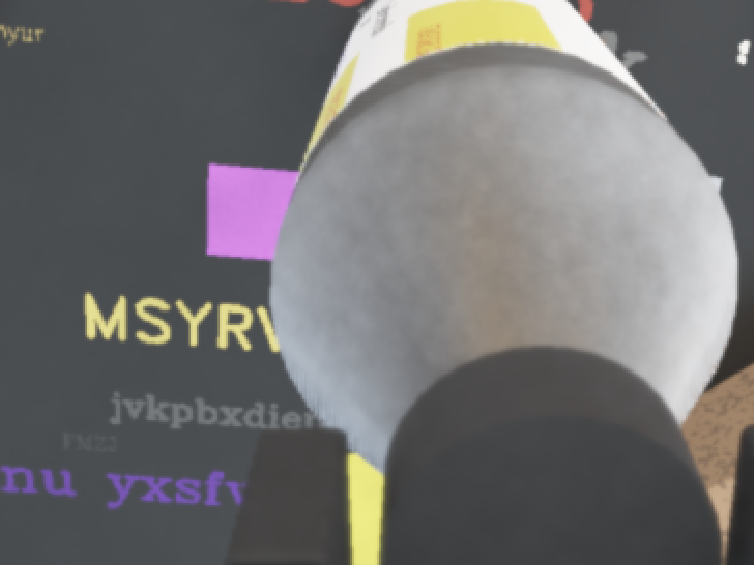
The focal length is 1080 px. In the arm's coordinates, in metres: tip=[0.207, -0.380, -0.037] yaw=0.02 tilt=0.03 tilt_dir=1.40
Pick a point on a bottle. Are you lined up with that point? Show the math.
Bottle: pixel (489, 249)
Where the gripper would land: (536, 490)
Offset right in the image ≈ -0.004 m
Offset up in the image ≈ 0.019 m
Image right, in the arm's axes = (cos(yaw), sin(yaw)) = (cos(0.02), sin(0.02)) = (1.000, 0.020)
Image up, in the arm's axes = (-sin(yaw), cos(yaw)) = (-0.020, 1.000)
Move = offset right × image right + offset up × image up = -0.004 × (1.000, 0.020) + 0.019 × (-0.020, 1.000) = (-0.004, 0.019) m
Target = tip + move = (0.207, -0.380) + (-0.004, 0.019) = (0.203, -0.361) m
Distance to move = √((-0.004)² + 0.019²) = 0.019 m
Lined up (within 0.02 m)? 0.019 < 0.02, so yes
